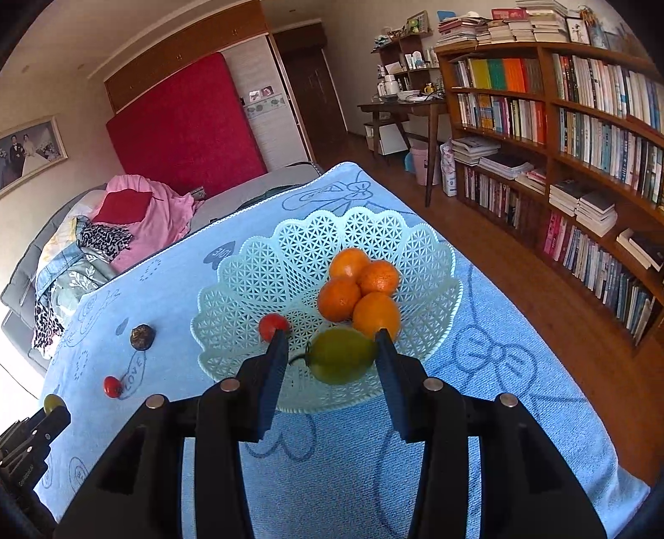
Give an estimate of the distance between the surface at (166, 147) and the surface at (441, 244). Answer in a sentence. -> The straight-line distance between the surface at (166, 147) and the surface at (441, 244) is 337.8 centimetres.
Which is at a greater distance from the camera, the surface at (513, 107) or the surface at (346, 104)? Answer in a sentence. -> Between the surface at (513, 107) and the surface at (346, 104), the more distant from the lens is the surface at (346, 104).
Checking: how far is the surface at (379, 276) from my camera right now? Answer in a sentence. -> The distance between the lens and the surface at (379, 276) is 21.1 centimetres.
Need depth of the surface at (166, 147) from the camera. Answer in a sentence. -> The distance from the camera to the surface at (166, 147) is 240.4 centimetres.
